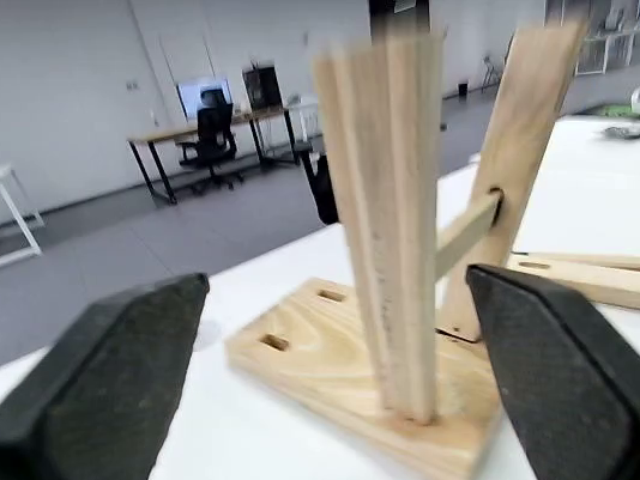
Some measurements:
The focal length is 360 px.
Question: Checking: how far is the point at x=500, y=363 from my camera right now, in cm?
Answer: Depth: 8.2 cm.

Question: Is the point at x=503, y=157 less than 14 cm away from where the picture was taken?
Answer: no

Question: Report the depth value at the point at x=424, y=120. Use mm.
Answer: About 127 mm.

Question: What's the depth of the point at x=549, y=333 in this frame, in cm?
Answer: Depth: 6.5 cm.

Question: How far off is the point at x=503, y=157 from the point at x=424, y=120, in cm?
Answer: Estimated: 10.5 cm.

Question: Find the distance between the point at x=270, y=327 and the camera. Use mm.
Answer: 320 mm.

